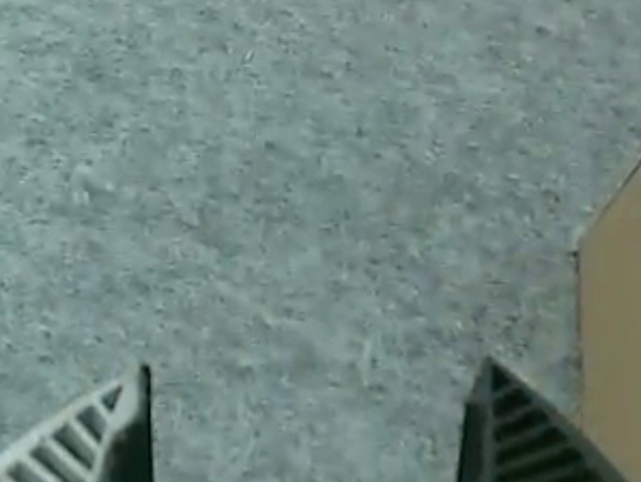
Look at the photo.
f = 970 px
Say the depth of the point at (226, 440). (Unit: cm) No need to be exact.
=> 25 centimeters
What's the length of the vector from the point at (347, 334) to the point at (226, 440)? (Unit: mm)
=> 50 millimeters
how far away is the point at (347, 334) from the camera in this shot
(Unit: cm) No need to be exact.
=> 28 centimeters
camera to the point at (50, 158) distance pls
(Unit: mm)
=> 296 millimeters
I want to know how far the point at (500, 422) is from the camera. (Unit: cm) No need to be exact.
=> 12 centimeters
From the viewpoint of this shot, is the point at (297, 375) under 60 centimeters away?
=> Yes
